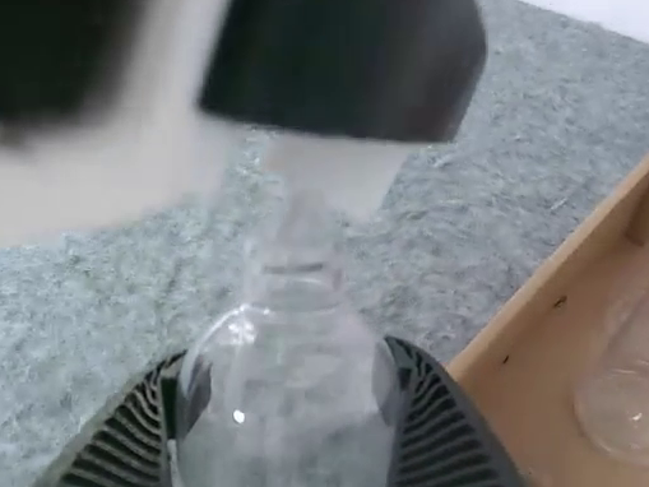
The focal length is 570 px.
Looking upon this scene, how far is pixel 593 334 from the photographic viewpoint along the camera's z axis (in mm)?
318

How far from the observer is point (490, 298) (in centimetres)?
33.3

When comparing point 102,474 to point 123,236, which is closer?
point 102,474

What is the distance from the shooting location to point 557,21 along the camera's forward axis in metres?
0.504

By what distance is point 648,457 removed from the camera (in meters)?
0.278

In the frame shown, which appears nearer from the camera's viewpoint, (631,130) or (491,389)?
(491,389)

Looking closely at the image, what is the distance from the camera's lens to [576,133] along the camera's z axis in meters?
0.433

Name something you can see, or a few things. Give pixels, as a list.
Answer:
- bottle (279,467)

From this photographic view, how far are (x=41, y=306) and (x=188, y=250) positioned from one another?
84mm

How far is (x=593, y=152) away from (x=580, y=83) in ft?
0.251

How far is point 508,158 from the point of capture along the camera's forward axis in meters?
0.415

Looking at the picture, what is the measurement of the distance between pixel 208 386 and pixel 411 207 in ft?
0.919

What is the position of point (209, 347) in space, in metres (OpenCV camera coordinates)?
(-0.024, 0.022, 0.122)

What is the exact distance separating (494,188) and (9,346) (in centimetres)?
30.9

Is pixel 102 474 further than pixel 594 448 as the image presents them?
No

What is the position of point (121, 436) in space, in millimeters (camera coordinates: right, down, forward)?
(-34, 32, 95)

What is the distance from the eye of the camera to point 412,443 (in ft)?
0.321

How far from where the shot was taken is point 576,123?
0.439m
